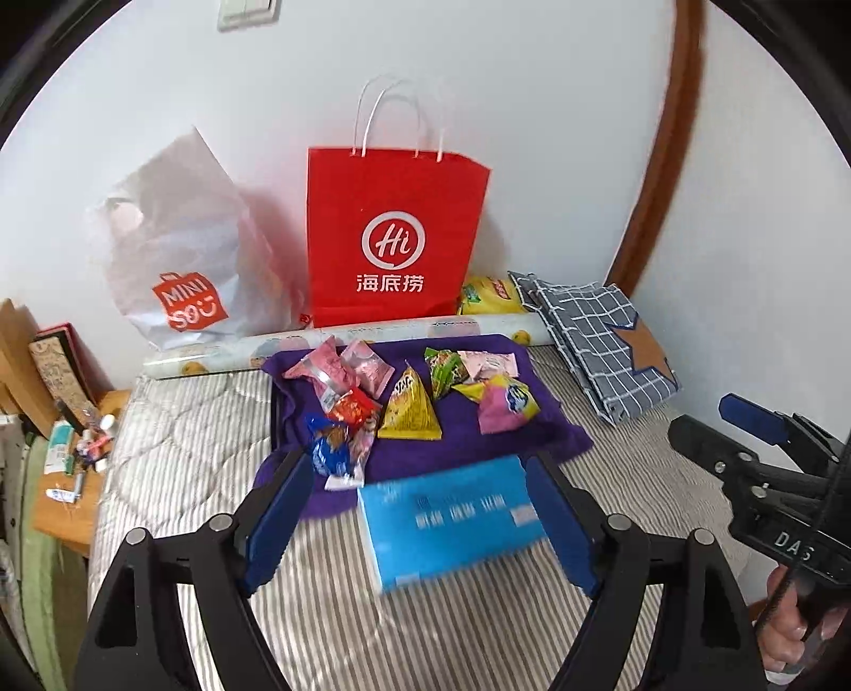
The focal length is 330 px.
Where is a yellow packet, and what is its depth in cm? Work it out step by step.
Position in the image: (409, 418)
Edges: (409, 438), (412, 368)
Span in the image = √((412 − 409)² + (438 − 368)²) = 70 px
Real span ≈ 7.9 cm
Distance from the camera = focal length × real span ÷ span in the image = 330 × 7.9 ÷ 70 = 37.2 cm
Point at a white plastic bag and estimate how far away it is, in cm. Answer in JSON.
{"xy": [187, 258], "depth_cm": 29.2}
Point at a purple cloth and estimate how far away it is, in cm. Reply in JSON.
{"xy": [394, 459], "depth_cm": 34.2}
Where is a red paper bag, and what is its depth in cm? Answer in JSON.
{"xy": [391, 217], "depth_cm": 38.6}
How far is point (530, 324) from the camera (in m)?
0.521
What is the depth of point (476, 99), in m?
0.367
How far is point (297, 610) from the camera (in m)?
0.209
